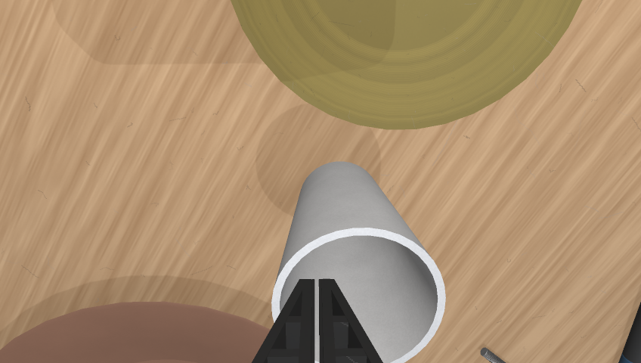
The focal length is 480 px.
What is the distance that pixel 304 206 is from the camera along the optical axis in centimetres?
21.9

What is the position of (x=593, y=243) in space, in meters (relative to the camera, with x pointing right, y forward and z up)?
(0.168, 0.294, -0.038)

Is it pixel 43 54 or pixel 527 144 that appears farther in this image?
pixel 527 144

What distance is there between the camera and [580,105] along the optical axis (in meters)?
0.263

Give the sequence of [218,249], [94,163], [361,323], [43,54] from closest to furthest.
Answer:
[361,323] < [43,54] < [94,163] < [218,249]

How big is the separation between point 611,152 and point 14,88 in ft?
1.077

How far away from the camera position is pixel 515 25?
0.234 m

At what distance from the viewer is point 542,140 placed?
0.270 m

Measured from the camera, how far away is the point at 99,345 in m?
0.294

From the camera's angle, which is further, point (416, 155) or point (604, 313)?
point (604, 313)

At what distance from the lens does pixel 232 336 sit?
289mm

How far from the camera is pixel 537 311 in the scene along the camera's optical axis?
1.018ft

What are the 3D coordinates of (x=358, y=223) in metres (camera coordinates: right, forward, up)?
(0.014, 0.173, -0.015)

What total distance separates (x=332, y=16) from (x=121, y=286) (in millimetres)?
203

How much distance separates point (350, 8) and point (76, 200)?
185 millimetres

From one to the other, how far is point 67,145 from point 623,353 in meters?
0.369

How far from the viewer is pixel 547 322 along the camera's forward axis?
0.314m
